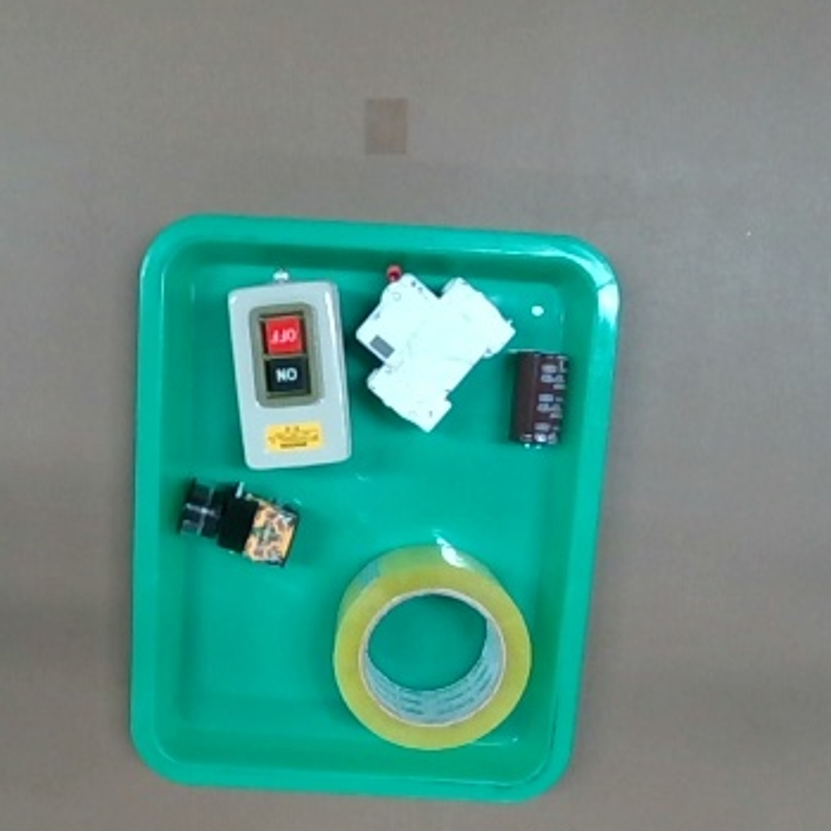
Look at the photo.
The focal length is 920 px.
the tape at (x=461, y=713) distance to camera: 526 mm
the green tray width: 262 mm
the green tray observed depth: 571 mm
